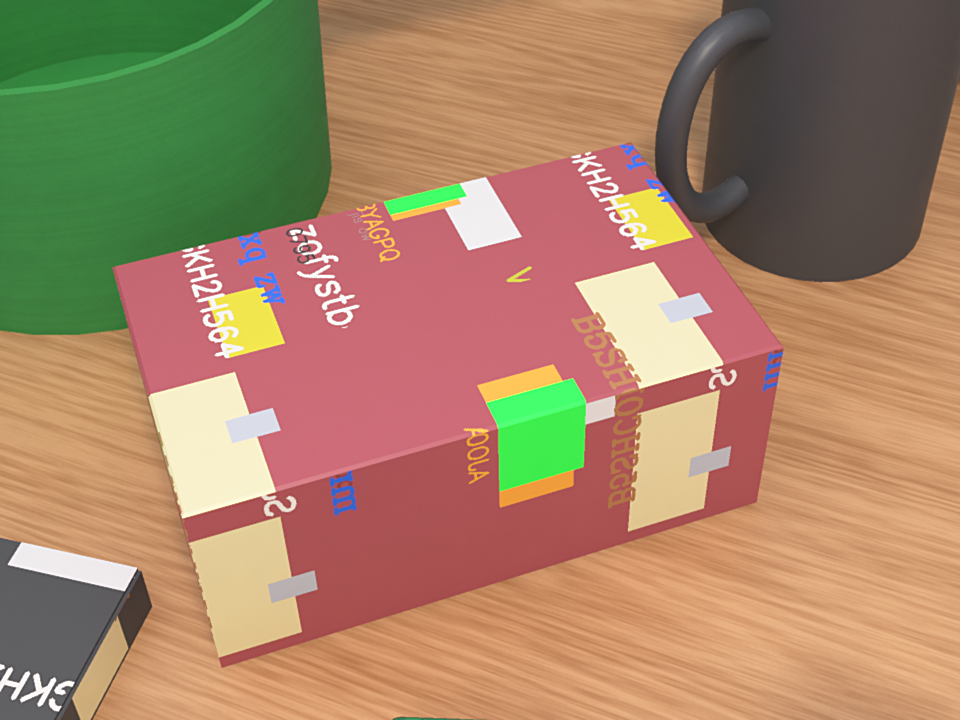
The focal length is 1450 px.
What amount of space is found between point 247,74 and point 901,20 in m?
0.193

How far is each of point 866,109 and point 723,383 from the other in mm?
115

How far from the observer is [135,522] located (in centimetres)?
41.6

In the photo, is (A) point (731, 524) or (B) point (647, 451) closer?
(B) point (647, 451)

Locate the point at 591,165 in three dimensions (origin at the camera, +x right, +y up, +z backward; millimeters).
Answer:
(33, 57, -427)

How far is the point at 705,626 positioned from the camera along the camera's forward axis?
38.6 centimetres

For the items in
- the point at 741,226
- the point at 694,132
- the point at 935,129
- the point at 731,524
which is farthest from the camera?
the point at 694,132

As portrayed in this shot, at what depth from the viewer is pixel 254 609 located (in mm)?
368

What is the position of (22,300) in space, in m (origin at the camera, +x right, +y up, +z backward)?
(-0.146, 0.019, -0.462)

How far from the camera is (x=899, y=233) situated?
0.477 metres

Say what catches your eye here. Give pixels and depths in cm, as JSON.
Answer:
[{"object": "box", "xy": [445, 393], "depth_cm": 36.2}]

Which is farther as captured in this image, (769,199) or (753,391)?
(769,199)

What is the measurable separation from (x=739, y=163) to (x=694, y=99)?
0.049 m

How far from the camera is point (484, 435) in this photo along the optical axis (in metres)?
0.354

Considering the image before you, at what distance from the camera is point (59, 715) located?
0.353 meters

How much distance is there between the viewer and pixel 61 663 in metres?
0.362

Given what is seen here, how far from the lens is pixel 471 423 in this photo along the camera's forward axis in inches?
13.94

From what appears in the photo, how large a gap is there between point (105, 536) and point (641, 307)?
0.166 meters
